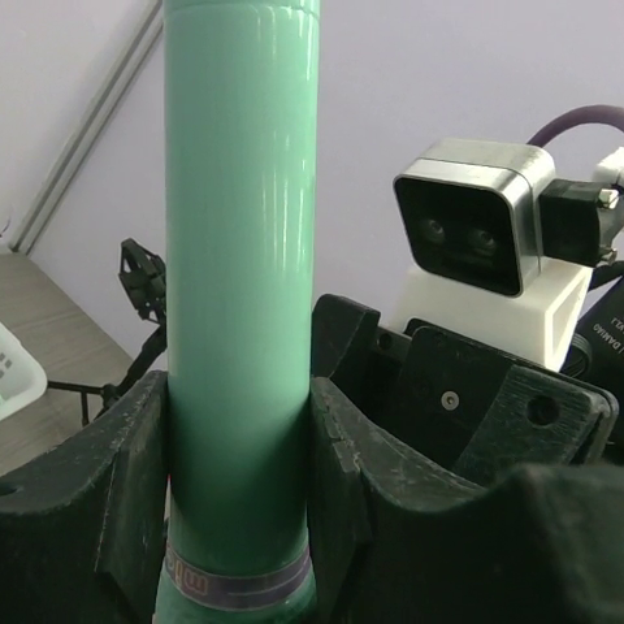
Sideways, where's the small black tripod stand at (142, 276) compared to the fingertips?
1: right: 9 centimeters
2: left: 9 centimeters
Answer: 2
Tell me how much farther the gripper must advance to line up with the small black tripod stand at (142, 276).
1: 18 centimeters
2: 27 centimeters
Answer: 2
